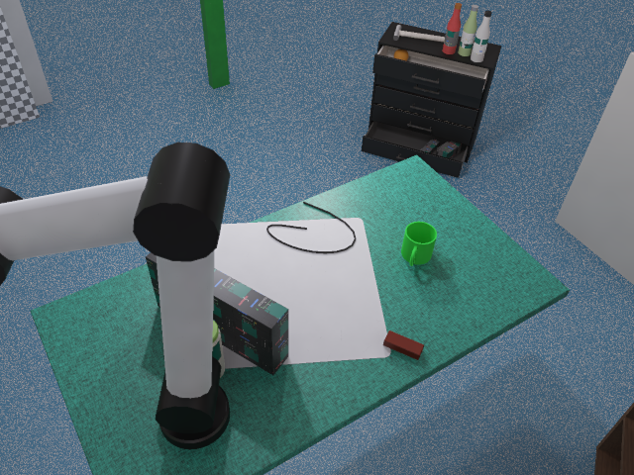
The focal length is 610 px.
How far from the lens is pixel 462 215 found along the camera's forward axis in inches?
65.52

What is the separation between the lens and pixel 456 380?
91.40 inches

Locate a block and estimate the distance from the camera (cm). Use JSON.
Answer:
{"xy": [403, 344], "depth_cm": 134.3}

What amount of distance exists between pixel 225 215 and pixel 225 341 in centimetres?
161.1

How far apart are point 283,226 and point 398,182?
37.3cm

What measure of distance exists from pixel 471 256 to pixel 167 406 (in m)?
0.849

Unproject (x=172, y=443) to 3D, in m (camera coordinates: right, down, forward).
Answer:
(-0.279, 0.401, 1.185)

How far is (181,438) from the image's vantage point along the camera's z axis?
3.823 ft

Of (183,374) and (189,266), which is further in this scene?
(183,374)

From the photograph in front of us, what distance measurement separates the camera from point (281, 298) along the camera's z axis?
1.447m

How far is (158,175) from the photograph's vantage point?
0.764 m

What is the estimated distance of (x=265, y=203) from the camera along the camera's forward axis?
2.956 meters

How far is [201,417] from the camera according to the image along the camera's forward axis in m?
1.111

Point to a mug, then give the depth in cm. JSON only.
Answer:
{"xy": [416, 249], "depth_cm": 147.9}

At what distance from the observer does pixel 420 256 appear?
1514 mm

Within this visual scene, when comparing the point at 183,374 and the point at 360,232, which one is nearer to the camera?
the point at 183,374

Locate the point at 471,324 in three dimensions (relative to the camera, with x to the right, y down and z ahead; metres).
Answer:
(0.357, 0.201, 1.415)

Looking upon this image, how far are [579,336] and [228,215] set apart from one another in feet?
5.324
